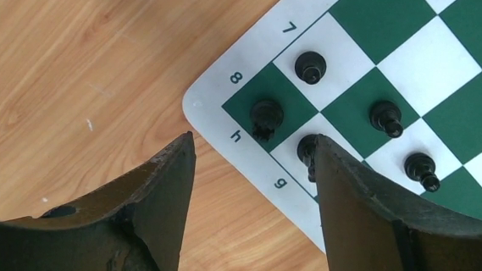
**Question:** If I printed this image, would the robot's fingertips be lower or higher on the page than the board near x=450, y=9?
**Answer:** lower

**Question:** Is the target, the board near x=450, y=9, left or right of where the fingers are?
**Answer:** right

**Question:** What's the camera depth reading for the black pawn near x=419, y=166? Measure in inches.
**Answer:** 7.5 inches

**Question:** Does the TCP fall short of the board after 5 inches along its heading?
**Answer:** no

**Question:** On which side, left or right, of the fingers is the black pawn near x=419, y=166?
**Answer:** right

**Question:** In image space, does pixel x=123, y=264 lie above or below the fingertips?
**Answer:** below

